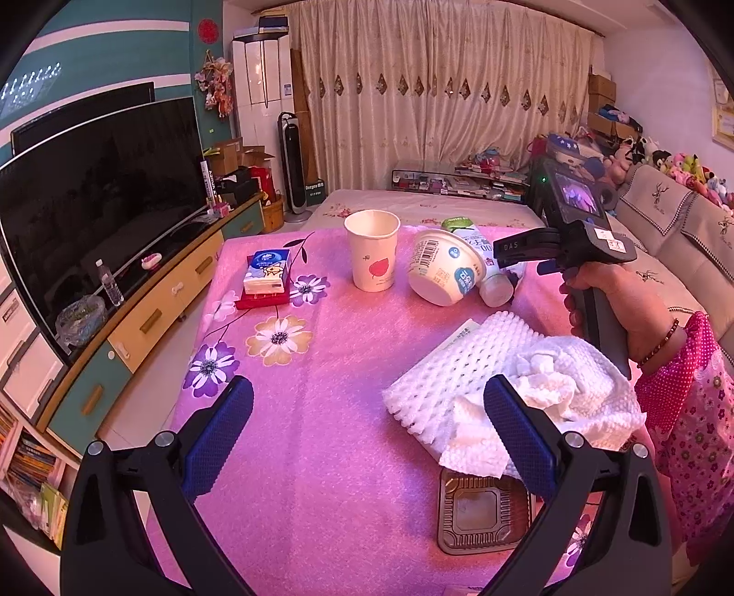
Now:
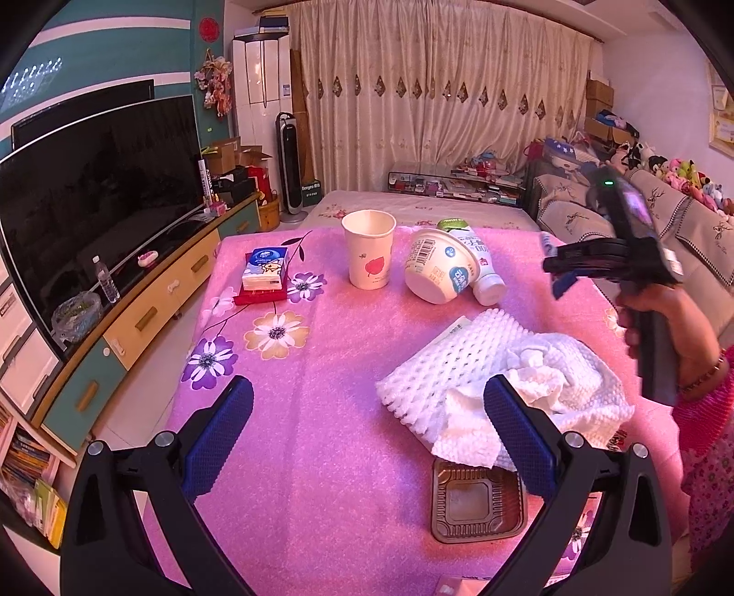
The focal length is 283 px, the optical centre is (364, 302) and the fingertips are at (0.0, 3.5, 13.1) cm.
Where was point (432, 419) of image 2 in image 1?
[440, 428]
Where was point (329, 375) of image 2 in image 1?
[332, 382]
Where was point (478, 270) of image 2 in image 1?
[484, 270]
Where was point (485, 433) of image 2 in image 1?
[494, 441]
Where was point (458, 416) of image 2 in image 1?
[466, 424]
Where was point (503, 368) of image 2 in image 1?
[512, 374]
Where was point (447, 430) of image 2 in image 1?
[455, 440]
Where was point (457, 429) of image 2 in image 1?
[465, 438]
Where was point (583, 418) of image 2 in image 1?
[594, 425]
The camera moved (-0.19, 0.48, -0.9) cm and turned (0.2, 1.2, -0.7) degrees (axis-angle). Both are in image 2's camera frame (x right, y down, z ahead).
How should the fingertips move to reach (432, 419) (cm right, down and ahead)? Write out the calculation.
In image 1: (440, 428)
Lens distortion: too large to triangulate
Depth ≈ 18.0 cm
Right of the camera ≈ 4.7 cm
Down from the camera ≈ 8.1 cm
From the fingertips = (right, down, depth) - fingertips = (4.7, 8.1, 18.0) - (0.0, 3.5, 13.1) = (4.7, 4.6, 4.9) cm
Would closing now pinch that exact spot? no
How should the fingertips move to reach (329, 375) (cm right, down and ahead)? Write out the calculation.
In image 1: (332, 382)
Lens distortion: small
Corrected for the turn = (332, 382) rotated by (-0.2, -1.2, 0.7) degrees = (325, 383)
Disparity in y = 383 - 375 = 8 px, too small to triangulate
Depth ≈ 26.3 cm
Right of the camera ≈ -3.4 cm
Down from the camera ≈ 7.0 cm
From the fingertips = (right, down, depth) - fingertips = (-3.4, 7.0, 26.3) - (0.0, 3.5, 13.1) = (-3.4, 3.5, 13.2) cm
Would closing now pinch that exact spot? no
